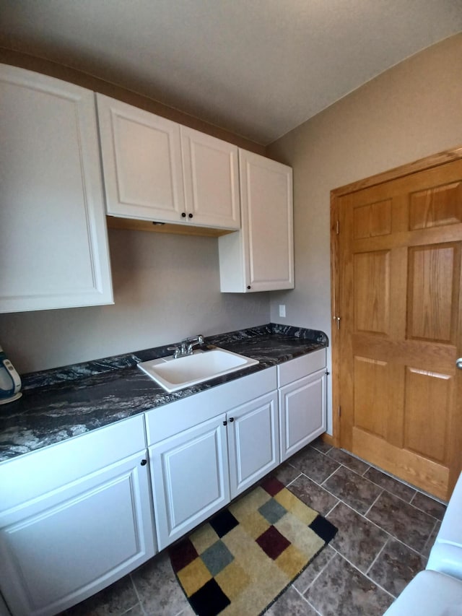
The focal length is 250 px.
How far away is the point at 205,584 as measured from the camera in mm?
1142

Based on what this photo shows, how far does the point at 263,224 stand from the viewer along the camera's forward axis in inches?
73.3

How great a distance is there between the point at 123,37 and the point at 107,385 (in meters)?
1.71

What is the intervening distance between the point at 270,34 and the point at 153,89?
2.43ft

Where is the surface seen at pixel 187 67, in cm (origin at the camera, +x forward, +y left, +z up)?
(136, 24, 131)

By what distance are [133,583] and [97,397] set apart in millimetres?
890

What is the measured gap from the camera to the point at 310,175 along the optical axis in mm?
1921

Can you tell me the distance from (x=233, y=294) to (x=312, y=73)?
58.9 inches

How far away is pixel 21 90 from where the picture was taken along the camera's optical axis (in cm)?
101

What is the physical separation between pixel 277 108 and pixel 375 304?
1514 millimetres

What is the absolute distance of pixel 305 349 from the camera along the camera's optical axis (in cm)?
180

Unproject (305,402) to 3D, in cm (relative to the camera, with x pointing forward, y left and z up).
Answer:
(183, -55, -70)

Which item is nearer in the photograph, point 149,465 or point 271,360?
point 149,465

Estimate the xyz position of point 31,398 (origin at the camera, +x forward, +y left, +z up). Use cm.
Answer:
(120, 97, -44)

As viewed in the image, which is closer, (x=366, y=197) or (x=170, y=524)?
(x=170, y=524)

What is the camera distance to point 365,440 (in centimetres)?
181

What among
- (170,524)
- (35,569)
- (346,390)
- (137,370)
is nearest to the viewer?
(35,569)

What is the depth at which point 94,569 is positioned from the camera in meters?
1.03

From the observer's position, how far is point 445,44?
1.25 meters

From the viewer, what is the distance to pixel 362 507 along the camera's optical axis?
148cm

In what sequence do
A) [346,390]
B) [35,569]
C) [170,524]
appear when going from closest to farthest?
[35,569], [170,524], [346,390]

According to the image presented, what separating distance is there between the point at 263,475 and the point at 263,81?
2.43m

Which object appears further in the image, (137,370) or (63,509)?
(137,370)
